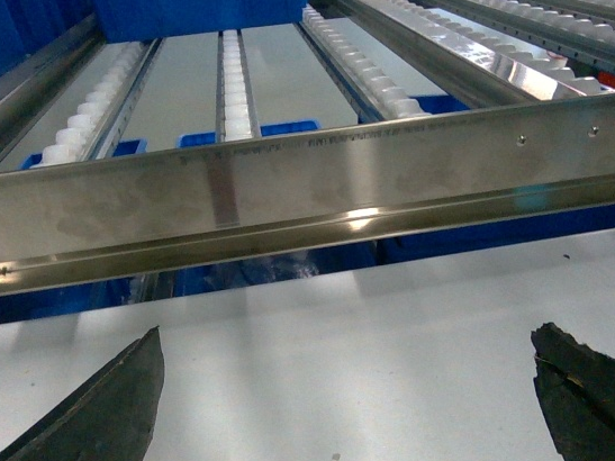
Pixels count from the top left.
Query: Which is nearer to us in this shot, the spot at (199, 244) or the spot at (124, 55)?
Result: The spot at (199, 244).
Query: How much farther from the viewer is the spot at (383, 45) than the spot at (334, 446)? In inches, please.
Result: 13.7 inches.
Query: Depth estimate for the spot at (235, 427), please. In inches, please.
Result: 13.1 inches.
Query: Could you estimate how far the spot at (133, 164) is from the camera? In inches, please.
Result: 11.3 inches.
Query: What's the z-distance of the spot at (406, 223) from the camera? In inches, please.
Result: 13.9 inches.
